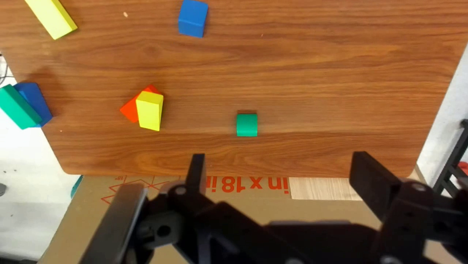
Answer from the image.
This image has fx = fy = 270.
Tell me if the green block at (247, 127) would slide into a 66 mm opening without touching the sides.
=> Yes.
